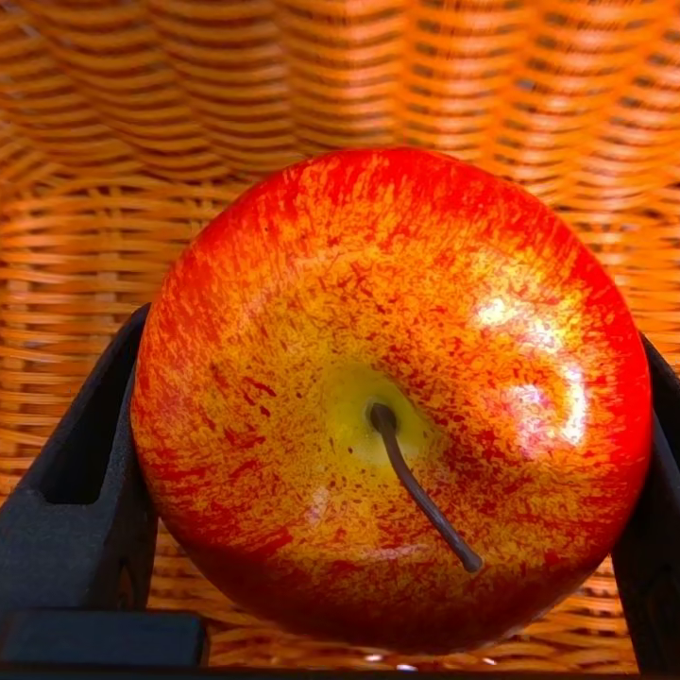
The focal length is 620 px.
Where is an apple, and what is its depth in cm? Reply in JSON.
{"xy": [390, 329], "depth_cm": 7.2}
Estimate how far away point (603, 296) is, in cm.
7.6
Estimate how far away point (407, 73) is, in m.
0.12
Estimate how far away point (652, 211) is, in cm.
16.9
